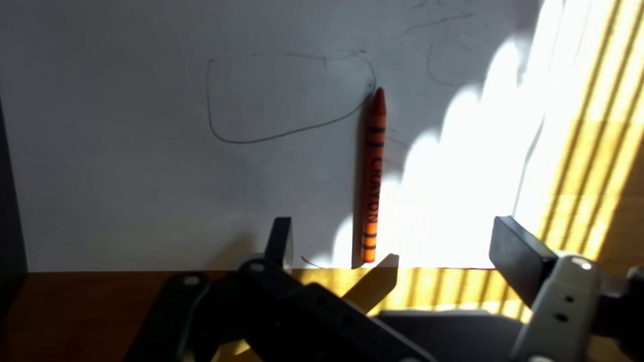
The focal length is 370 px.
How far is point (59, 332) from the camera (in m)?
0.165
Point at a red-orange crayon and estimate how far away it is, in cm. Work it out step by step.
Pixel: (374, 181)
Edges: (365, 262), (379, 87)
Size in pixels = sqrt((379 - 365)**2 + (262 - 87)**2) = 176 px
Real size ~ 8.5 cm
Depth = focal length * real size / size in pixels = 370 * 8.5 / 176 = 17.9 cm
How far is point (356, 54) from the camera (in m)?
0.153
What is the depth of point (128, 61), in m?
0.137
